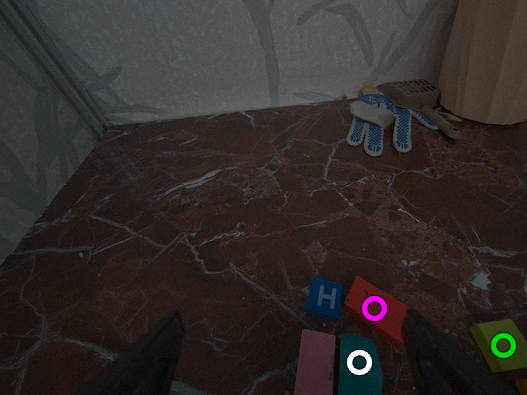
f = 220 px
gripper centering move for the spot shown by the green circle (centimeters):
right 17, then down 9
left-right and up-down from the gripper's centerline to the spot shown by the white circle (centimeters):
right 5, then down 10
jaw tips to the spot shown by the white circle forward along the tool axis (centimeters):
4
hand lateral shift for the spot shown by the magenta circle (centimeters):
right 8
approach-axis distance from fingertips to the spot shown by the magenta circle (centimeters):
7
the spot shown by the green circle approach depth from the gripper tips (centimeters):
4
